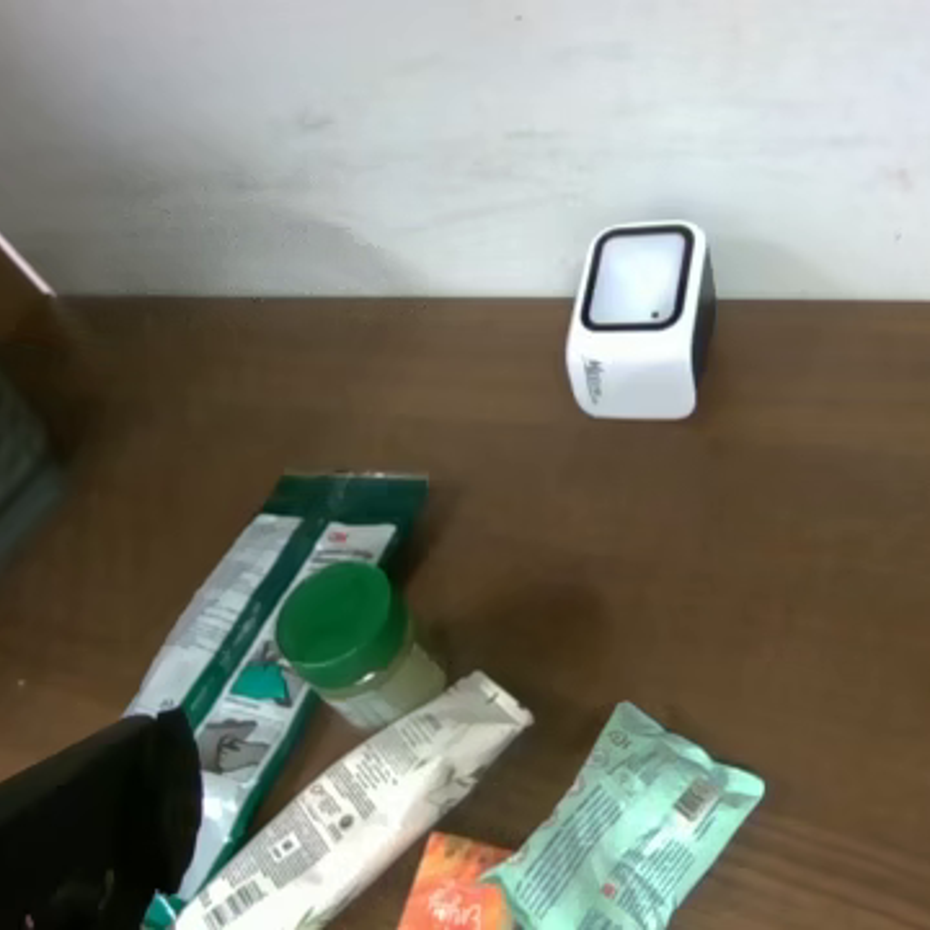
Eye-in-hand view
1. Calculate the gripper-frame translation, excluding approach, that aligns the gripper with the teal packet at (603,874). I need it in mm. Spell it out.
six millimetres right and two hundred forty-two millimetres down
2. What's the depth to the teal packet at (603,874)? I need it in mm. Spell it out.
three hundred sixty-two millimetres
